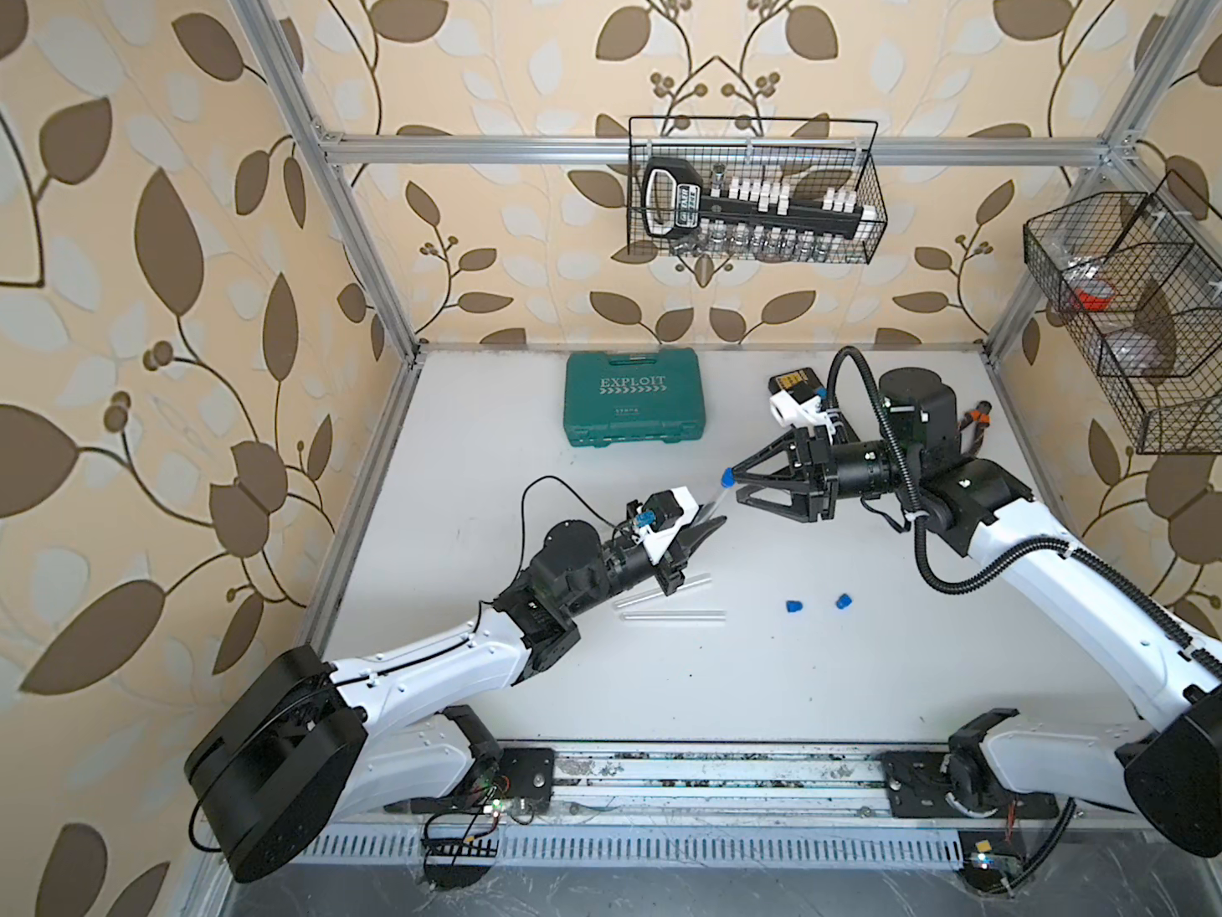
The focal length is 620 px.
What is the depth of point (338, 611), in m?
0.910
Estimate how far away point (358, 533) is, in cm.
99.0
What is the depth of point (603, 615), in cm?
89.7
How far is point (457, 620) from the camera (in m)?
0.578
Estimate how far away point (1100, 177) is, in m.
0.941
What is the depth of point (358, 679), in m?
0.468
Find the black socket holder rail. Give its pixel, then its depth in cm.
(674, 203), 86.3 cm
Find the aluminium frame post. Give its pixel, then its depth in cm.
(353, 207), 102.0 cm
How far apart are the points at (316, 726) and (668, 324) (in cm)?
89.9
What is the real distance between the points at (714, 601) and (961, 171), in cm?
77.5
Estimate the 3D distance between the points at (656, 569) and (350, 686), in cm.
31.6
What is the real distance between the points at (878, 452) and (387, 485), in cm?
81.4
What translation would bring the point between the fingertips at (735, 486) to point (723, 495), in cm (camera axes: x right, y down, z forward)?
-1.2, 1.1, 0.9
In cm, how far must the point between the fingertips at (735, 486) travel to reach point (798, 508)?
7.2
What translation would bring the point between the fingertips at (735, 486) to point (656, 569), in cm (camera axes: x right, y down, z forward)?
-8.5, 9.3, 1.7
